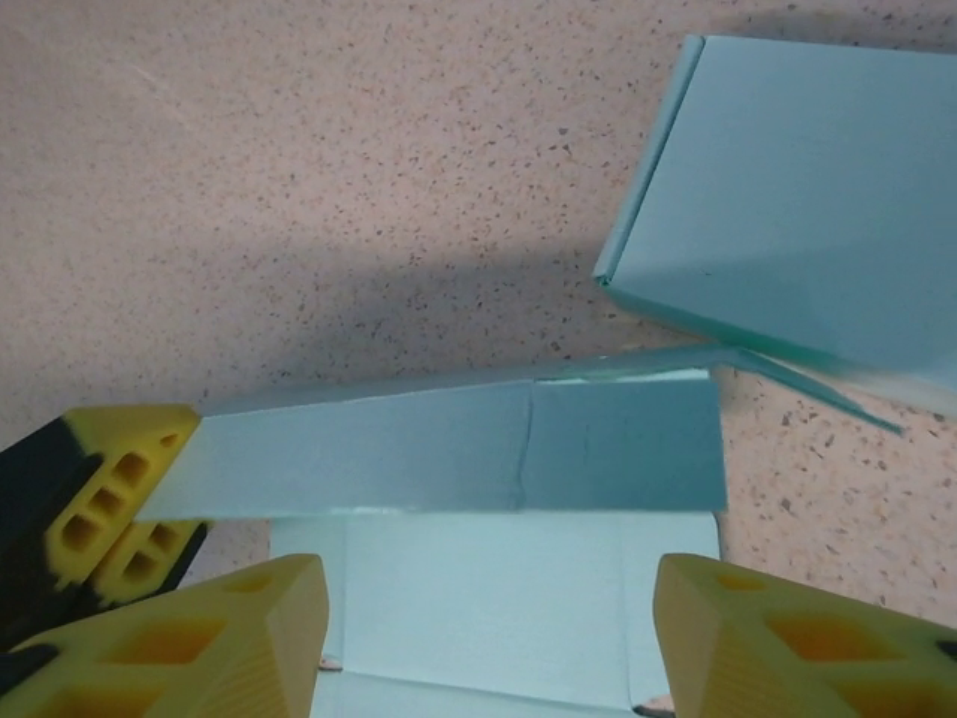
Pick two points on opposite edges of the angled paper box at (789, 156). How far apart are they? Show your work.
Actual size ≈ 10.9 cm
Endpoints: (774, 356), (799, 44)
Size in pixels = √((799 − 774)² + (356 − 44)²) = 313 px
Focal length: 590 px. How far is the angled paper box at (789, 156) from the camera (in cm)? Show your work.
Depth = focal length × actual size ÷ size in pixels = 590 × 10.9 ÷ 313 = 20.5 cm
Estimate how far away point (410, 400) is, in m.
0.163
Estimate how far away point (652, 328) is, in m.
0.250
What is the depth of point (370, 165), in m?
0.330
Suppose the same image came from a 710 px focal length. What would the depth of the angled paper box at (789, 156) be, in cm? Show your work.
Depth = focal length × actual size ÷ size in pixels = 710 × 10.9 ÷ 313 = 24.7 cm
